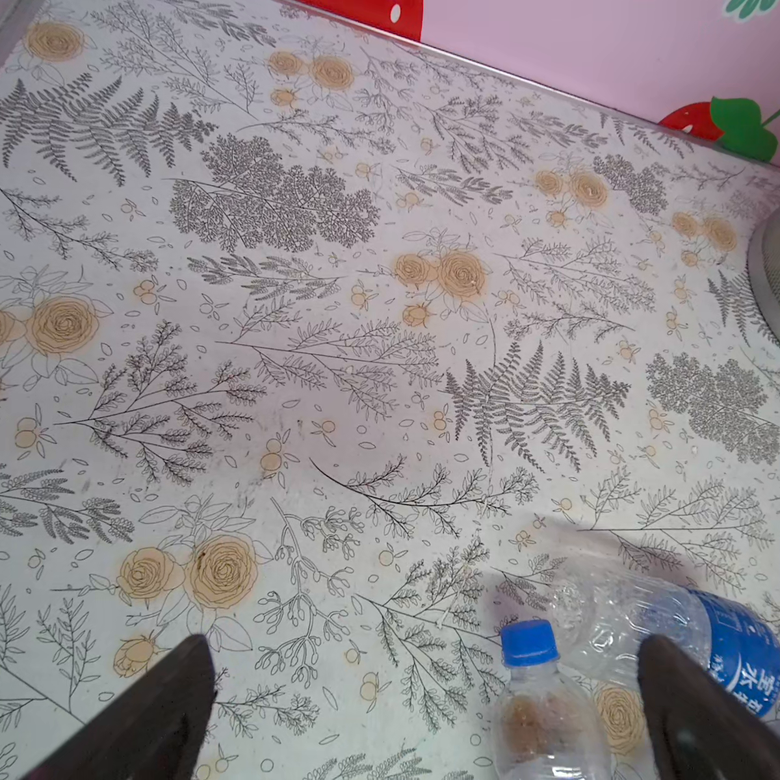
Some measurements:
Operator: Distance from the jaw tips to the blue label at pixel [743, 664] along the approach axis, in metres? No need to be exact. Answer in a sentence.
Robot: In the gripper's forward direction, the gap from the tips to the blue label at pixel [743, 664] measures 0.09 metres.
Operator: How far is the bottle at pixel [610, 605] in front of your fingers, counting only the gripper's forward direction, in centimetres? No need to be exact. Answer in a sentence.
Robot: In the gripper's forward direction, the gap from the tips to the bottle at pixel [610, 605] measures 11 centimetres.
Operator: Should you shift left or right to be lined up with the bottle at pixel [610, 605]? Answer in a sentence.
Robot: To reach the bottle at pixel [610, 605], the hand has to go right.
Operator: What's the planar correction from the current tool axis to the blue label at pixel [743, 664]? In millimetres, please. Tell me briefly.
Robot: It's 172 millimetres to the right and 140 millimetres down.
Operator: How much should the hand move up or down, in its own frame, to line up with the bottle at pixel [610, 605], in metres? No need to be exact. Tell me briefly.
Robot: The gripper should go 0.12 metres down.
